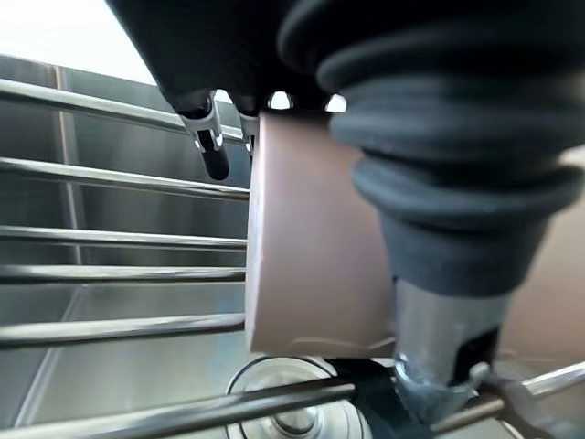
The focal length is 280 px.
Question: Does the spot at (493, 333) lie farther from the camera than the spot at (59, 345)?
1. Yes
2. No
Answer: 2. No

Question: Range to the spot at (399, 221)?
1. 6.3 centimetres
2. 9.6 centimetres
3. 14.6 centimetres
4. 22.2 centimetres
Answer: 1. 6.3 centimetres

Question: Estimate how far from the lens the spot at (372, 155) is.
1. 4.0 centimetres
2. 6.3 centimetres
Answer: 2. 6.3 centimetres

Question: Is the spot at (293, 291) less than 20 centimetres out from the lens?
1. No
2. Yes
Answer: 2. Yes

